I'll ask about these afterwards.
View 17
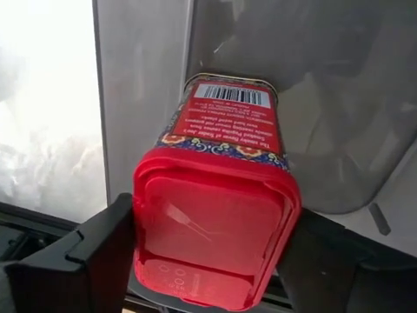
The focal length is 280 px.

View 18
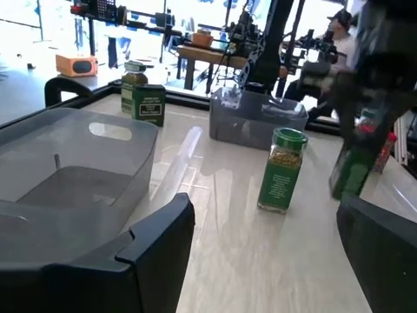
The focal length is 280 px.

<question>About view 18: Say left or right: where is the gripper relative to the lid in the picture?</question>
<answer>left</answer>
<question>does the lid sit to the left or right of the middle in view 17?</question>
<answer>left</answer>
